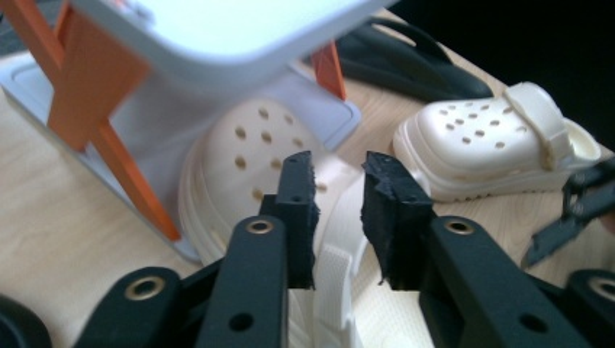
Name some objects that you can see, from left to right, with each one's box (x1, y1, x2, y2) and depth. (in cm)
1. white orange shoe rack: [0, 0, 393, 258]; 12.7 cm
2. black slipper: [337, 17, 493, 102]; 38.6 cm
3. cream clog shoe: [393, 83, 600, 202]; 29.2 cm

